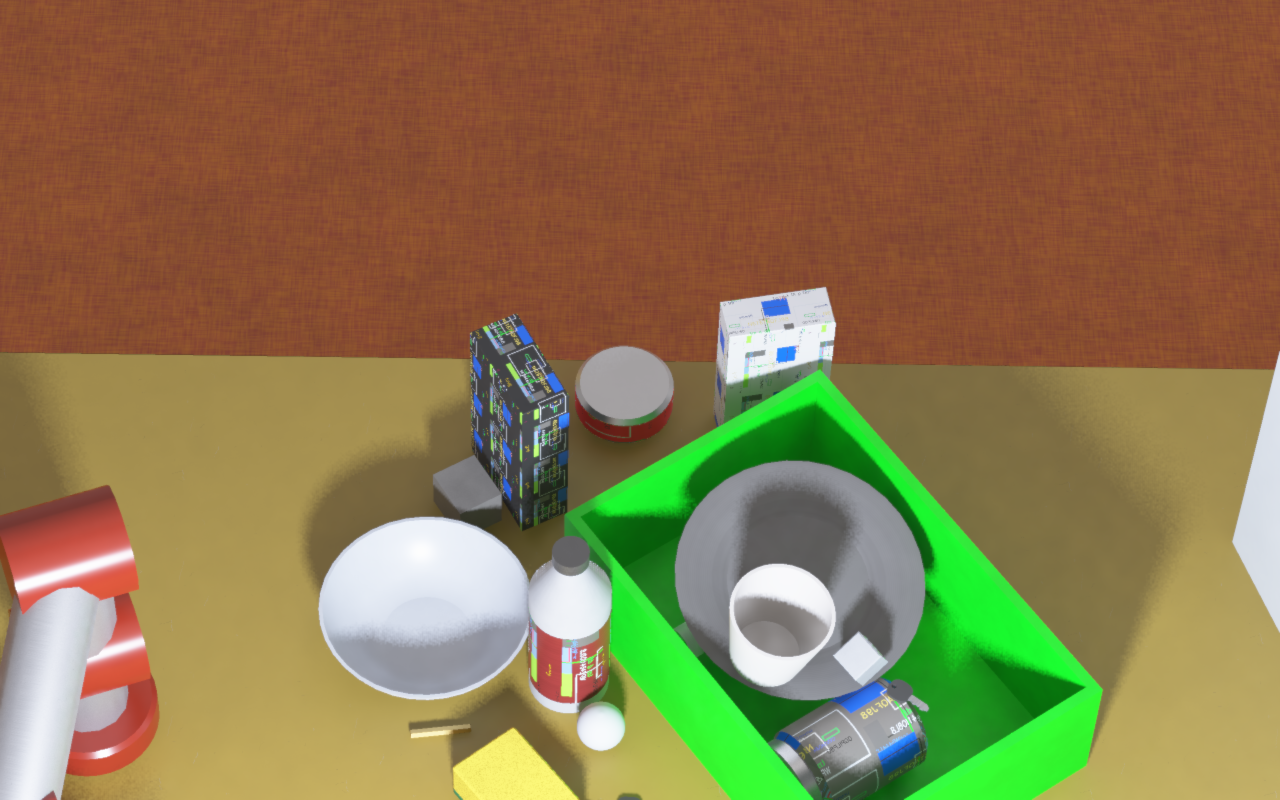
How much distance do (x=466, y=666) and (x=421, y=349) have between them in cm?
120.1

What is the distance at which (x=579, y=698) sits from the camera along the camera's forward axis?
351.2 cm

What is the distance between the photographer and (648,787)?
3.490 meters

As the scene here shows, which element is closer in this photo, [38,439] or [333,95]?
[38,439]

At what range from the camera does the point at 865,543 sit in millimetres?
3516

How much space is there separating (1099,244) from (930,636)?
1.324 meters

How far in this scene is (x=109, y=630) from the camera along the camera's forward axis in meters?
3.371

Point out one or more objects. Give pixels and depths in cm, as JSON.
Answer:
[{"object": "ball", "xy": [600, 726], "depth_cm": 347.9}, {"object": "jar", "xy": [853, 744], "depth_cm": 342.3}]

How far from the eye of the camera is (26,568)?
10.695 ft

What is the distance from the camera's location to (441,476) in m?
3.613

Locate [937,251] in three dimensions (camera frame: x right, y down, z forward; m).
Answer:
(0.335, -0.167, 4.806)

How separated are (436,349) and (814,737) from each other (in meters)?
1.378

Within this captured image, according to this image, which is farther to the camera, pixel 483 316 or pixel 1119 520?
pixel 483 316

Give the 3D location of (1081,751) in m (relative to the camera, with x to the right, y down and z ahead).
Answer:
(0.360, 0.286, 3.482)

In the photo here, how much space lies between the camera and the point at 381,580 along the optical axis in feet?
11.752

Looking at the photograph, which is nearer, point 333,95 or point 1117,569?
point 1117,569

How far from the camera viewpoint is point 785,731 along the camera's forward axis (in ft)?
11.280

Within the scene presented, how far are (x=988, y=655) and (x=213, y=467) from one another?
682 millimetres
